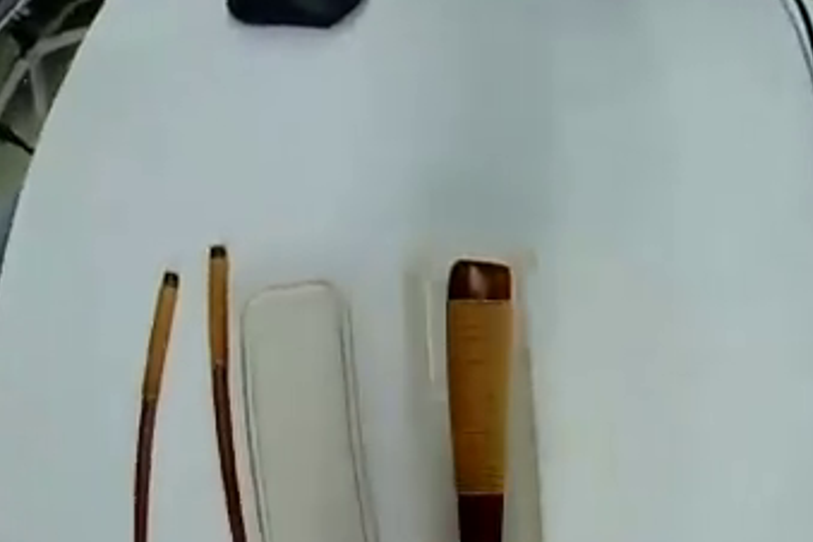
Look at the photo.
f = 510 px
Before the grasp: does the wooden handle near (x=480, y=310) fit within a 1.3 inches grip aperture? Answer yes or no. yes
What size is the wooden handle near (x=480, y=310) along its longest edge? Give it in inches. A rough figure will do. approx. 2 inches
